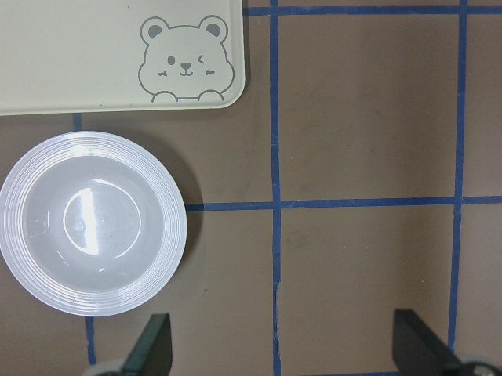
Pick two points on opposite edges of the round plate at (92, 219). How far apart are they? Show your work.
Real size: about 22.3 cm
Edge pixels: (93, 131), (93, 316)
Size in pixels = 316 - 131 = 185 px
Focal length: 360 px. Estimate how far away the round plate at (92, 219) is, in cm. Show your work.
Depth = focal length * real size / size in pixels = 360 * 22.3 / 185 = 43.4 cm
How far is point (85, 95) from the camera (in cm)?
43.8
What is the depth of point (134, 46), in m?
0.43
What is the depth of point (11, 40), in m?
0.43
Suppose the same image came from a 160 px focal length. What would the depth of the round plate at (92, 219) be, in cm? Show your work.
Depth = focal length * real size / size in pixels = 160 * 22.3 / 185 = 19.3 cm
